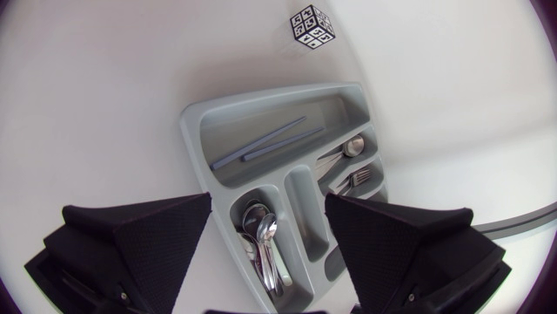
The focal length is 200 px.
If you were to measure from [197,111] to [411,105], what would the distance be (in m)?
0.636

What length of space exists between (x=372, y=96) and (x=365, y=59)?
128 millimetres

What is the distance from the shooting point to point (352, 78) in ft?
1.641

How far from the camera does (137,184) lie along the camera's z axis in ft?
0.482

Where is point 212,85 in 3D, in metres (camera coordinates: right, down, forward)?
(-0.067, -0.072, 0.215)

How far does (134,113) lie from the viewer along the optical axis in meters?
0.153

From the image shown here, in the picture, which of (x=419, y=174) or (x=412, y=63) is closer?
(x=412, y=63)

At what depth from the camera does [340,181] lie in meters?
0.311

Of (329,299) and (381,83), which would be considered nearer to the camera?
(329,299)

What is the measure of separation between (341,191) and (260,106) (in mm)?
219

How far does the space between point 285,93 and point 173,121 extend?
0.127 m

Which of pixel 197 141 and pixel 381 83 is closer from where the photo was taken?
pixel 197 141

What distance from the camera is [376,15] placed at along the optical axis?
0.472 meters

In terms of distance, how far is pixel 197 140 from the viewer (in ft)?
0.524

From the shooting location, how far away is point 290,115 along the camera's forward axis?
0.289 metres

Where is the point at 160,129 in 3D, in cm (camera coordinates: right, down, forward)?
(-10.6, -1.7, 16.9)

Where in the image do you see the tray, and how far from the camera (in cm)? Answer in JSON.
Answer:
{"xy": [196, 122], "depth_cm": 16.1}

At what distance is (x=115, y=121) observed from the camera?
0.458ft
